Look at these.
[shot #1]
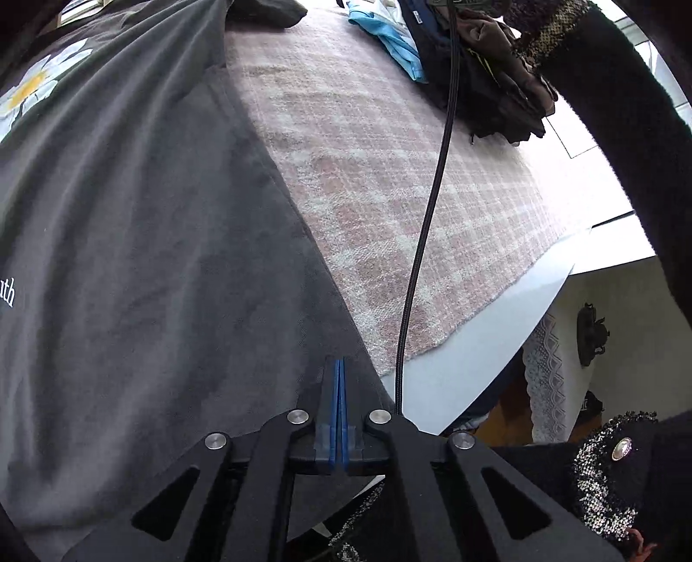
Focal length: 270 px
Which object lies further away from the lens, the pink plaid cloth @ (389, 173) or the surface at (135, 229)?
pink plaid cloth @ (389, 173)
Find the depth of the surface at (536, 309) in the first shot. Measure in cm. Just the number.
24.8
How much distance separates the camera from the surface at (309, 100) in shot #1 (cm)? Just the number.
15.9
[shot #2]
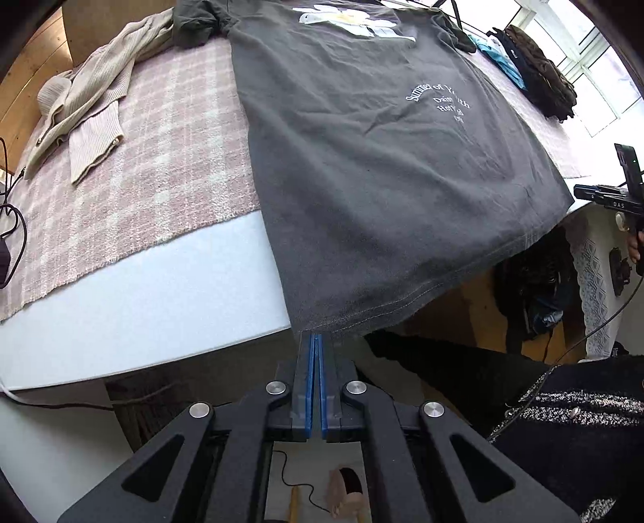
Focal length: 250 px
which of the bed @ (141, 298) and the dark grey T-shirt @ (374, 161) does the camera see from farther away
dark grey T-shirt
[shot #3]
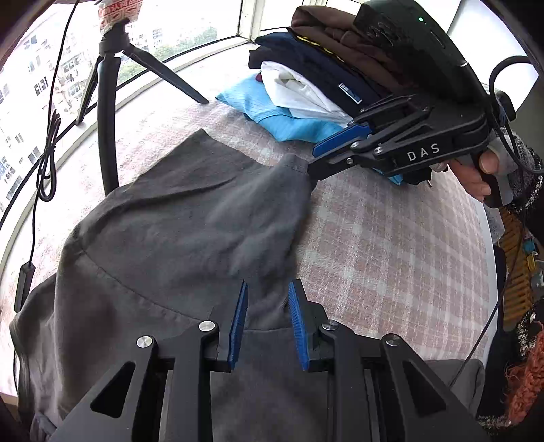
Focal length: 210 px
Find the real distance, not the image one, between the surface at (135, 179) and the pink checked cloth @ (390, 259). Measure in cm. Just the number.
29.6
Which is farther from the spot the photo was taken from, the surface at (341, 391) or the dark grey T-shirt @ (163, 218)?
dark grey T-shirt @ (163, 218)
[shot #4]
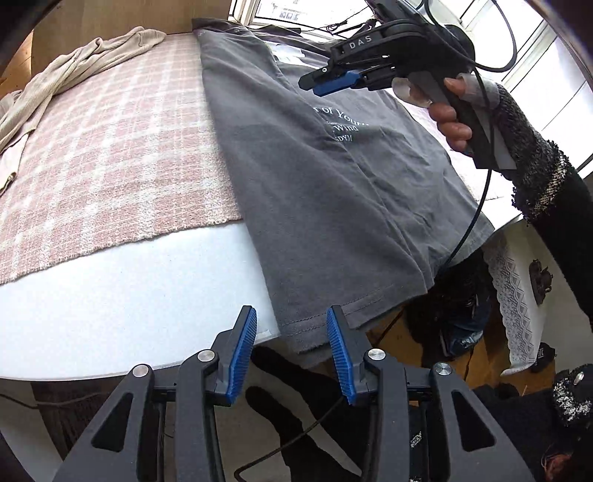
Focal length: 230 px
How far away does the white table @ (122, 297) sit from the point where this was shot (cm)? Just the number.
10.3
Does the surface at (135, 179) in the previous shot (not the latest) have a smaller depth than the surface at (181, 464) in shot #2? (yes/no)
No
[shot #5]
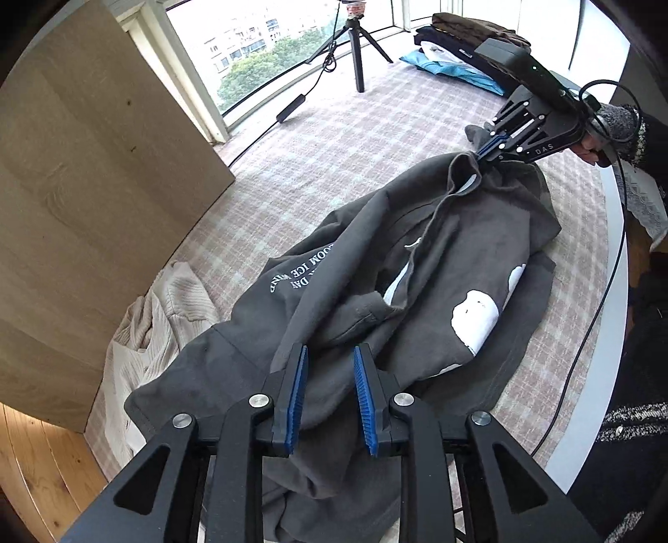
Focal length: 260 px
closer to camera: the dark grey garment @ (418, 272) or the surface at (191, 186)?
dark grey garment @ (418, 272)
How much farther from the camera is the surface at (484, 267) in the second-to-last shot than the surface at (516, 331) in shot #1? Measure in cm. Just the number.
48.2
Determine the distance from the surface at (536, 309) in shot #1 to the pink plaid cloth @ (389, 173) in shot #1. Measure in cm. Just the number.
23.1
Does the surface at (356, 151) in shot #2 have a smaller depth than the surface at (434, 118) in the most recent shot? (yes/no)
Yes
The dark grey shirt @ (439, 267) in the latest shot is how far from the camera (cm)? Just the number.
20.7
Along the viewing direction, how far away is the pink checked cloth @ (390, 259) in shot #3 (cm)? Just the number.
19.0
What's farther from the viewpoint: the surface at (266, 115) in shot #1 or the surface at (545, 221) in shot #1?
surface at (545, 221) in shot #1
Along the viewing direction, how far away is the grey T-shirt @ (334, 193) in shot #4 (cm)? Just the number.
17.2
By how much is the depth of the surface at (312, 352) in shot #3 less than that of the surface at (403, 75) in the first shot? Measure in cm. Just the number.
16.5
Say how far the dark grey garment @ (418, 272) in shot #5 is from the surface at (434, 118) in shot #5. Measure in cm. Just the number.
31.0
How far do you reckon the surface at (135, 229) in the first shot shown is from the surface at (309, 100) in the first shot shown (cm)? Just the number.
15.1
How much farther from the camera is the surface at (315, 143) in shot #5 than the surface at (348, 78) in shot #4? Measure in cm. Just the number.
14.9
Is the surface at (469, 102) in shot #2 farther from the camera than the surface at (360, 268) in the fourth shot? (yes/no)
Yes
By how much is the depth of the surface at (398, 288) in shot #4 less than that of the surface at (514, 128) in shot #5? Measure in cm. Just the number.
3.5
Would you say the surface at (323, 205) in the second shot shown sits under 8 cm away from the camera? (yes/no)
No
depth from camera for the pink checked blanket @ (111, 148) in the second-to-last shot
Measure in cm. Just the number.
13.4
